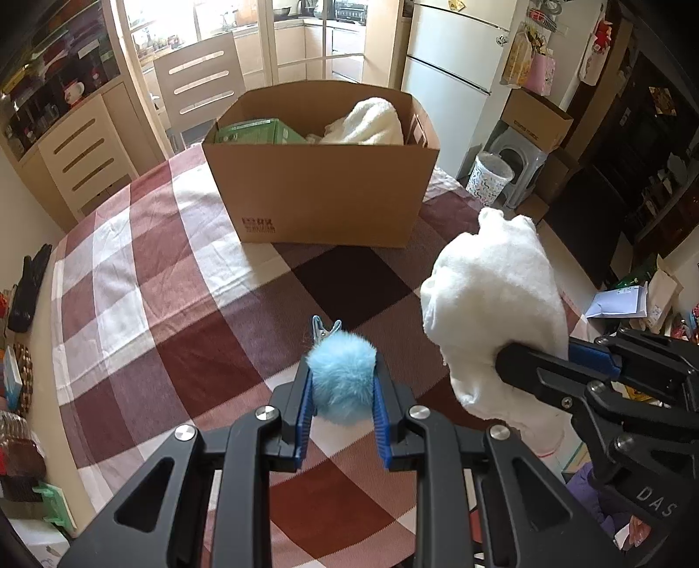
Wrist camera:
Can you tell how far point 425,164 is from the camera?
227 mm or so.

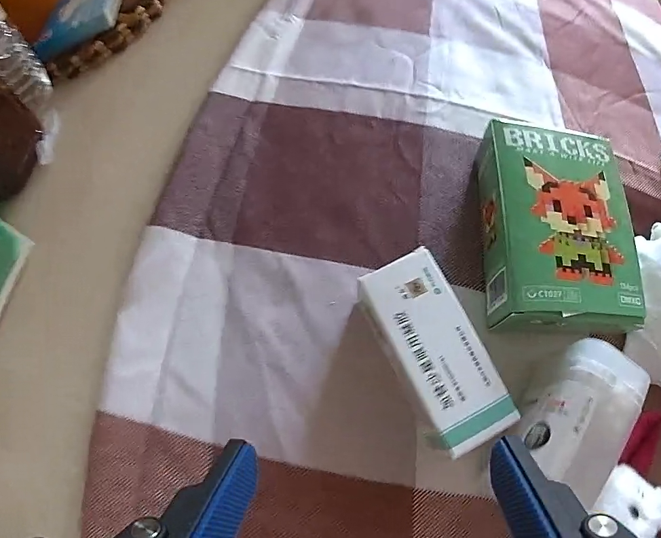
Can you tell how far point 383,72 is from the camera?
267 mm or so.

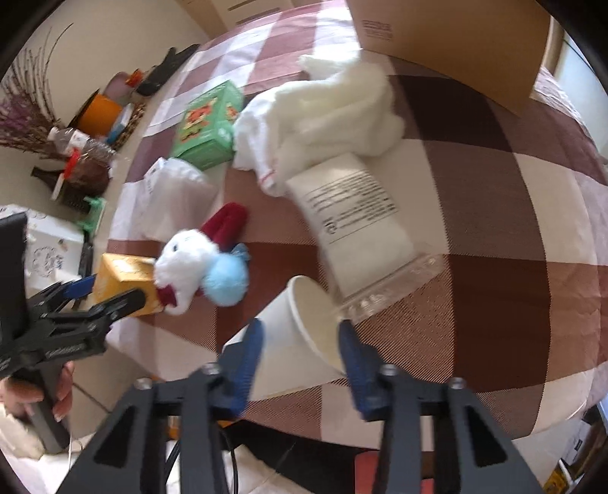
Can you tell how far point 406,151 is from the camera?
158 mm or so.

